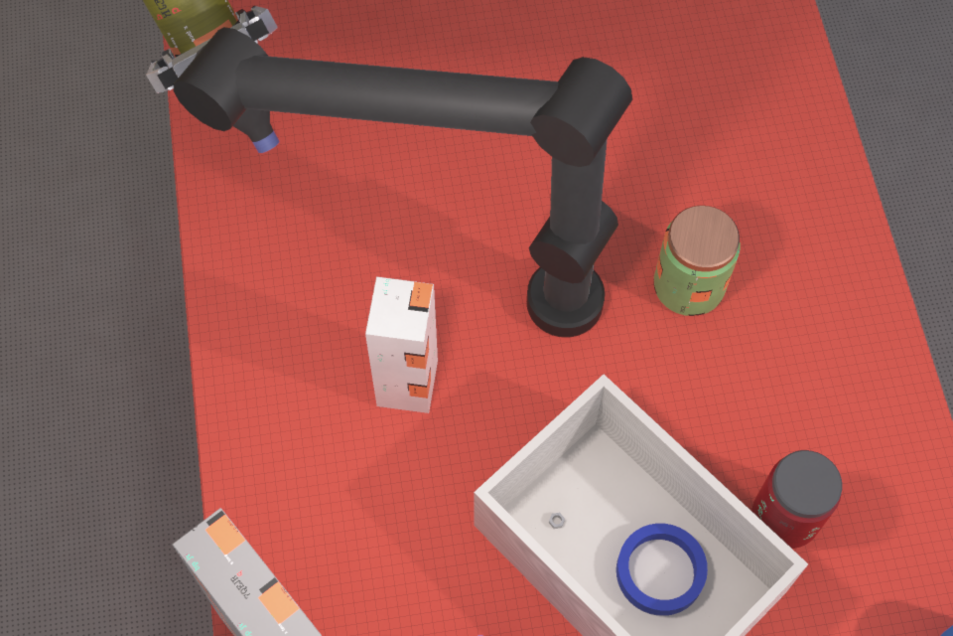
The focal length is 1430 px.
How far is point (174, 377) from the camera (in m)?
2.659
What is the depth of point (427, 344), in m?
1.565
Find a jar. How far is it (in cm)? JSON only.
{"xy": [696, 260], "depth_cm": 164.8}
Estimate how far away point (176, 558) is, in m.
2.511
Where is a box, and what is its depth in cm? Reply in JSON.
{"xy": [402, 344], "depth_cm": 153.3}
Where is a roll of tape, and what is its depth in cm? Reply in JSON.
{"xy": [678, 540], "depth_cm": 161.8}
